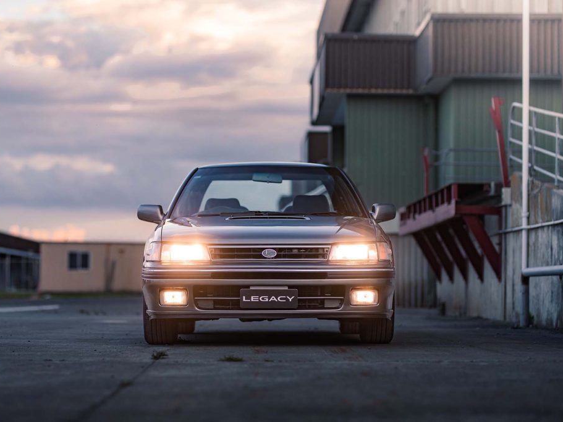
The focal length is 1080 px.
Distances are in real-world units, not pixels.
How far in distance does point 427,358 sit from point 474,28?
1979 centimetres

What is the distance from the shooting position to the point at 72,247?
5534cm

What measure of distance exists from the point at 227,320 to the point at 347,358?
9.64 m

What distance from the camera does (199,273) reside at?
28.7 ft

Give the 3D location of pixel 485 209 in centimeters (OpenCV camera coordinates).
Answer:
(304, -3, 1610)

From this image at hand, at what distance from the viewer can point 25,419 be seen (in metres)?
4.50

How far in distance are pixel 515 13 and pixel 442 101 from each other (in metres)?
3.26

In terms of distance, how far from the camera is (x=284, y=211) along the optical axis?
32.3 ft

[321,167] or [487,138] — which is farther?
[487,138]

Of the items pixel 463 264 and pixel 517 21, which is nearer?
pixel 463 264

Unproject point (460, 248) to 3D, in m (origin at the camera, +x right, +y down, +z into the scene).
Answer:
(3.30, 0.68, 19.87)

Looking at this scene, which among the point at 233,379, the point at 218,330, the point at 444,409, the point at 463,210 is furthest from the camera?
the point at 463,210

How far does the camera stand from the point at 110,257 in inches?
2178

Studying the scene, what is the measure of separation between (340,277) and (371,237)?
0.46 metres

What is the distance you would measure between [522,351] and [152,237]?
3183 mm

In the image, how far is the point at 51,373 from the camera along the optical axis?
644 centimetres

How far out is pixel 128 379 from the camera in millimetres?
6052

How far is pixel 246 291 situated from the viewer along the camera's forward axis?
8.66m

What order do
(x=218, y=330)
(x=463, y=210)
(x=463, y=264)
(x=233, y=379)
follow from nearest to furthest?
1. (x=233, y=379)
2. (x=218, y=330)
3. (x=463, y=210)
4. (x=463, y=264)

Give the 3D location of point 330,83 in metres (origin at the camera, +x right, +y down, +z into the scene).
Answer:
(1.33, -3.45, 29.07)

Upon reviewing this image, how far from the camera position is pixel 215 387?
5570 mm

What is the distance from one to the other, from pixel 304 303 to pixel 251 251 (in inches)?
23.7

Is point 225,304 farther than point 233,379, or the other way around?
point 225,304
